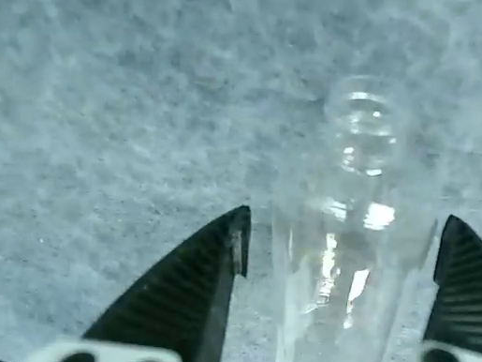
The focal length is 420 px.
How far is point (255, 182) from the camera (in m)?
0.137
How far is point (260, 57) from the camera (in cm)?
11.1
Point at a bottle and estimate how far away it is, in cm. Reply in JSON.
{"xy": [350, 248], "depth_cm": 13.7}
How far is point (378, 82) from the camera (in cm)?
11.0
